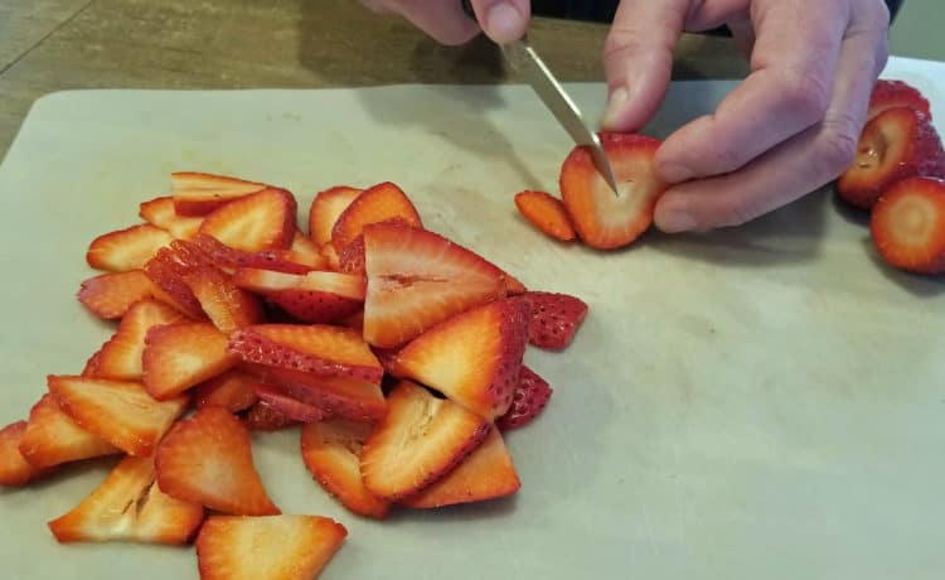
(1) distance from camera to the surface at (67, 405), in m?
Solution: About 0.349 m.
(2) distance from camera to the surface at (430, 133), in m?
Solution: About 0.455 m.
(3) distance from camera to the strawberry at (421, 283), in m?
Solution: About 0.367 m.
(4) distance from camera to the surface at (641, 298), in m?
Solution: About 0.403 m.
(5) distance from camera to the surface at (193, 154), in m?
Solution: About 0.446 m.
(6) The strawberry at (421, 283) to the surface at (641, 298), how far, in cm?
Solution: About 7.7 cm.
